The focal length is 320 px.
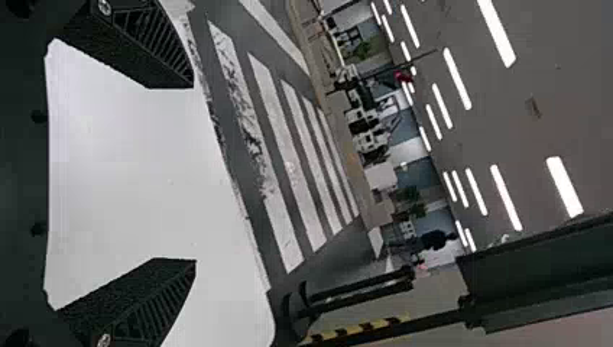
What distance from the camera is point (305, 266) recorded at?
2.870 metres

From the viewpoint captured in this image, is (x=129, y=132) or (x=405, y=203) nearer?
(x=129, y=132)

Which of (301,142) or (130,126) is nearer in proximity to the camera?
(130,126)

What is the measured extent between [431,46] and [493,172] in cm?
326.9

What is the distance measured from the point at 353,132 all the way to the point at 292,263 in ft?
24.025

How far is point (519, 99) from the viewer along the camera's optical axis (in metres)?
3.838

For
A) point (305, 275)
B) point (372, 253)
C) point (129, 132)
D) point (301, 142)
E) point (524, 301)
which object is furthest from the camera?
point (372, 253)

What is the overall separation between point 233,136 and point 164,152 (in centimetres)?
199.8

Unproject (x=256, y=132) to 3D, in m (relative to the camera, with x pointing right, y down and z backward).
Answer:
(-0.501, -0.364, -2.871)

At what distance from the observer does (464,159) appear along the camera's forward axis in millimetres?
8281

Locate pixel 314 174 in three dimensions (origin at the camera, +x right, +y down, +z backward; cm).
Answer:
(4.0, 2.8, -425.3)

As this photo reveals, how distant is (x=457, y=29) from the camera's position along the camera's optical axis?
17.076 ft

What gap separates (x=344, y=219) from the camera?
5.010 m

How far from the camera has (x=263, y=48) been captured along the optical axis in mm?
4127

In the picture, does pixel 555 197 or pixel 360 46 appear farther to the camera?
pixel 360 46

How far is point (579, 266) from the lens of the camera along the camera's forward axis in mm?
1242

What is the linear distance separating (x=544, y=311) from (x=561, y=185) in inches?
114.12

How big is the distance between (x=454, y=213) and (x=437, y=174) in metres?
2.054

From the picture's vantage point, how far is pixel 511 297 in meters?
1.242

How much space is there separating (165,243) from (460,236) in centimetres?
1547.2

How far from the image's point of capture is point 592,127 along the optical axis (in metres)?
2.703

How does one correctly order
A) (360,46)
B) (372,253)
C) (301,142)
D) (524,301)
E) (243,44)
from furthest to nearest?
(360,46), (372,253), (301,142), (243,44), (524,301)

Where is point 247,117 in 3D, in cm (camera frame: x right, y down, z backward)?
(-56.9, -48.7, -281.7)
